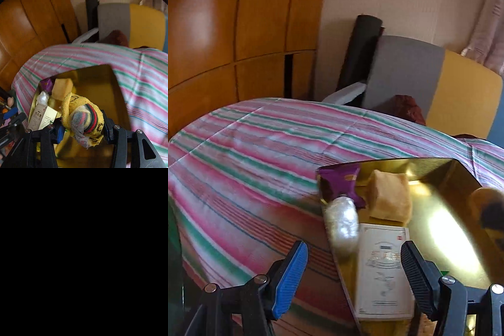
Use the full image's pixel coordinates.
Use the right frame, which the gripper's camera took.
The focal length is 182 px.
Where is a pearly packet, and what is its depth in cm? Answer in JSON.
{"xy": [342, 225], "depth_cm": 20.5}
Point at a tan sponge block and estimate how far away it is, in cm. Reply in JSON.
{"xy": [390, 195], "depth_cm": 24.3}
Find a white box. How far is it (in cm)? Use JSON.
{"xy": [382, 276], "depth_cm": 15.1}
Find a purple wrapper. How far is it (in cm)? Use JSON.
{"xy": [338, 180], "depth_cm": 23.9}
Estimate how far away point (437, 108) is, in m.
0.839
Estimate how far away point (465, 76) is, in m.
0.690
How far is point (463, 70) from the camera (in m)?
0.676
